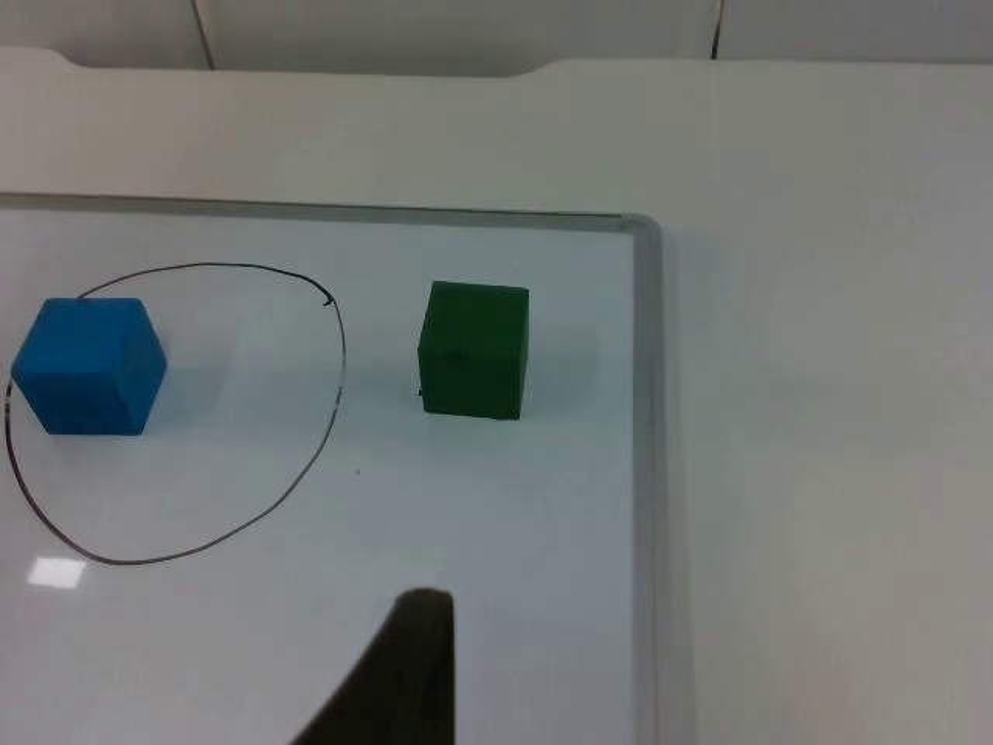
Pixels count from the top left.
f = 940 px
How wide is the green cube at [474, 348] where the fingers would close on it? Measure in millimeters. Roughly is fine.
51 mm

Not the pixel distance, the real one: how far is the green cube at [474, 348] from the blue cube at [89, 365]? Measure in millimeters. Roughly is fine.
182 mm

